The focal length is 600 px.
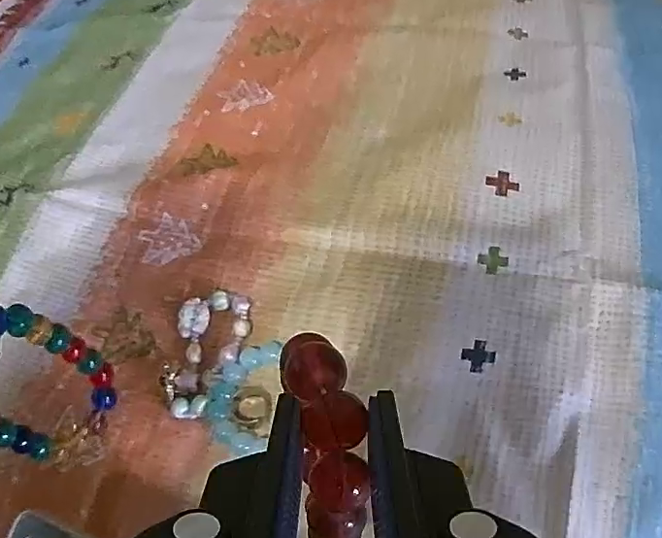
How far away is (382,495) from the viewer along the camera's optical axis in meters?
0.090

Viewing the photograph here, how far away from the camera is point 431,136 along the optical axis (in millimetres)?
373

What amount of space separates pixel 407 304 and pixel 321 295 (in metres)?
0.046

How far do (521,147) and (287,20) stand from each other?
238 mm

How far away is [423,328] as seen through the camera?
294 mm

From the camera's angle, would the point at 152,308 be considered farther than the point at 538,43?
No

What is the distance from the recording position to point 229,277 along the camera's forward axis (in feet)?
1.092

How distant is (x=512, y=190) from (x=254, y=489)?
28.6 cm

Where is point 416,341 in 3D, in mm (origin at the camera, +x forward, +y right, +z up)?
(291, 42, -36)

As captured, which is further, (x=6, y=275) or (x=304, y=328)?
(x=6, y=275)

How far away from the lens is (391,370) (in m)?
0.284

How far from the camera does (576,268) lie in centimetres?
30.0

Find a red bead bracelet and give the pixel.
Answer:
[331,443]

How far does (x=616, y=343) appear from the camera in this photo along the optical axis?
0.272m

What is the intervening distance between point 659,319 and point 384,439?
235 mm

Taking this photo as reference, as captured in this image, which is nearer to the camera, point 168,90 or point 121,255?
point 121,255

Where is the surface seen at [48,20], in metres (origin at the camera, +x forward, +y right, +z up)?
(0.567, -0.314, 0.274)

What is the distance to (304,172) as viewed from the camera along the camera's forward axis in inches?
14.62
